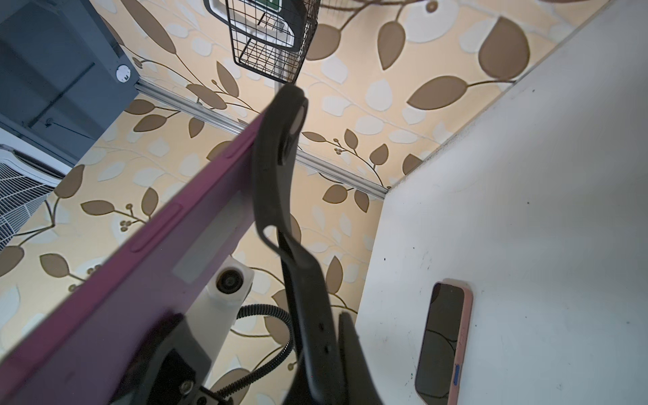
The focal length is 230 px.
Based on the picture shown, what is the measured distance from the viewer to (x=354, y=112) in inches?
23.24

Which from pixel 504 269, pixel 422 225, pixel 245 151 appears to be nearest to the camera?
pixel 245 151

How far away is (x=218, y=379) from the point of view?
607mm

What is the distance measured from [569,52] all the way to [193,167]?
0.91 m

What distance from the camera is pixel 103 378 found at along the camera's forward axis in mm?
72

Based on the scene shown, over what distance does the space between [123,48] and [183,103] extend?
192 millimetres

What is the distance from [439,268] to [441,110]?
12.55 inches

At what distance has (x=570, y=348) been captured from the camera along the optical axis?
189mm

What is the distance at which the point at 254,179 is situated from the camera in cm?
8.0

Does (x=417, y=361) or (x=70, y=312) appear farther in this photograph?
(x=417, y=361)

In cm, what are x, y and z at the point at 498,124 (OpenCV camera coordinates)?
(27.5, -11.3, 37.6)

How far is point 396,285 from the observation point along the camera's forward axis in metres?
0.51

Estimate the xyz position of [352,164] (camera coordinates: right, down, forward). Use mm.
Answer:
(72, -108, 806)

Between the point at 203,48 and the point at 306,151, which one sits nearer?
the point at 203,48

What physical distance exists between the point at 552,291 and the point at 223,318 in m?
0.30

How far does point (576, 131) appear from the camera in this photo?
9.84 inches

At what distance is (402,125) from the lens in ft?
1.88
